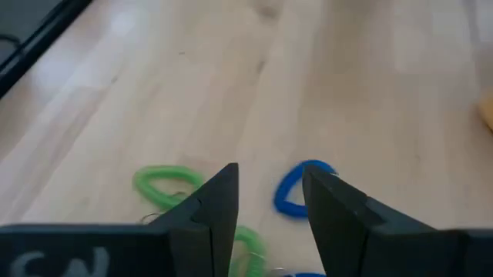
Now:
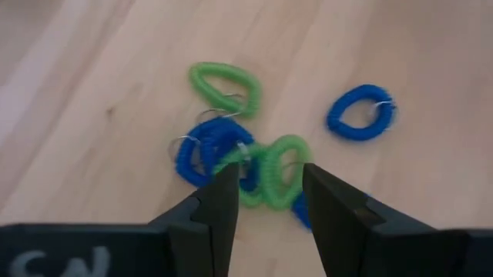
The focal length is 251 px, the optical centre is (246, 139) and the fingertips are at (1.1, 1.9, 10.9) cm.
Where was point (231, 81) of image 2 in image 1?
[175, 181]
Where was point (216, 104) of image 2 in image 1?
[161, 206]
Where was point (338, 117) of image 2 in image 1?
[285, 198]
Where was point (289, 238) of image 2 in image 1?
out of view
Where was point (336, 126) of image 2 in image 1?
[284, 207]
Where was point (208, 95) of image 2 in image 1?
[153, 198]
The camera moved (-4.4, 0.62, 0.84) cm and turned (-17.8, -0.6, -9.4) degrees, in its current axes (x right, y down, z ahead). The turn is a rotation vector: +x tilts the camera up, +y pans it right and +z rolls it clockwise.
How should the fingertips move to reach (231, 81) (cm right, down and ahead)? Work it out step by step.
Match in image 1: (175, 181)
Lens distortion: small
Corrected for the turn = (175, 181) rotated by (17.8, 0.6, 9.4) degrees = (178, 91)
Disparity in x = 178 - 231 = -53 px
Pixels from centre = 178 - 246 = -68 px
Depth = (focal length * move right - pixels from centre * move ahead) / disparity = (251 * (-4.4) - (-68) * 0.84) / (-53) = (-1104.4 - (-57.12)) / (-53) = -1047.28 / (-53) = 19.8 cm
Right of the camera = (x - centre x) * depth / focal length = (231 - 246) * 19.8 / 251 = -1.2 cm
Down from the camera = (y - centre y) * depth / focal length = (81 - 139) * 19.8 / 251 = -4.6 cm
Offset = (right, down, depth) - fingertips = (-1.2, -4.6, 19.8) - (1.1, 1.9, 10.9) = (-2.3, -6.5, 8.9) cm
Would closing now pinch that exact spot? no
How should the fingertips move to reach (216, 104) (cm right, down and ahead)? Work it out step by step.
Match in image 1: (161, 206)
Lens distortion: small
Corrected for the turn = (161, 206) rotated by (17.8, 0.6, 9.4) degrees = (163, 113)
Disparity in x = 163 - 216 = -53 px
Pixels from centre = 163 - 246 = -83 px
Depth = (focal length * move right - pixels from centre * move ahead) / disparity = (251 * (-4.4) - (-83) * 0.84) / (-53) = (-1104.4 - (-69.72)) / (-53) = -1034.68 / (-53) = 19.5 cm
Right of the camera = (x - centre x) * depth / focal length = (216 - 246) * 19.5 / 251 = -2.3 cm
Down from the camera = (y - centre y) * depth / focal length = (104 - 139) * 19.5 / 251 = -2.7 cm
Offset = (right, down, depth) - fingertips = (-2.3, -2.7, 19.5) - (1.1, 1.9, 10.9) = (-3.4, -4.6, 8.6) cm
Would closing now pinch that exact spot? no
